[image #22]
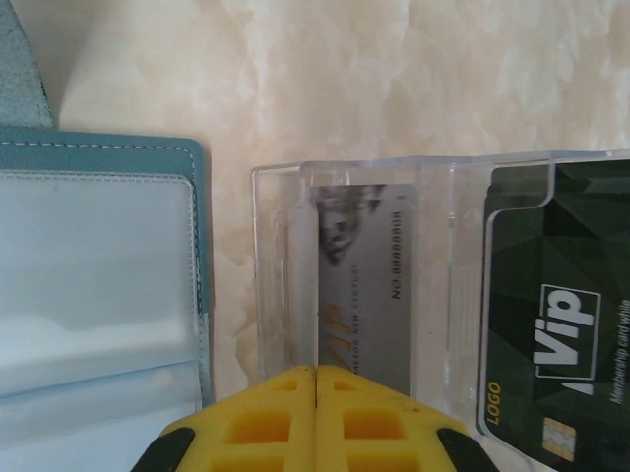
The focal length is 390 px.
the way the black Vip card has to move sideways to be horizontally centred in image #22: left.
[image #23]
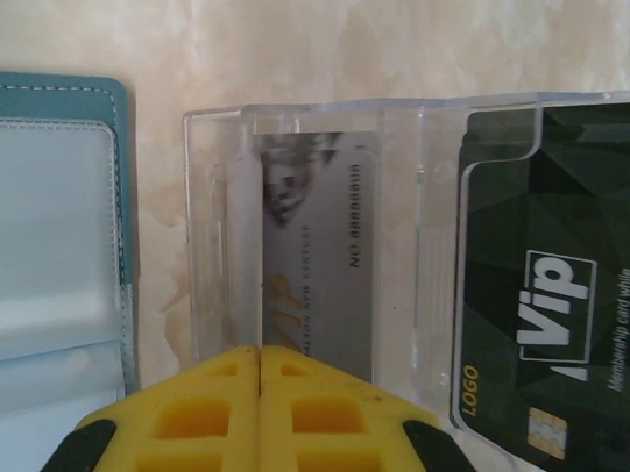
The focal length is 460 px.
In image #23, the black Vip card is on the right.
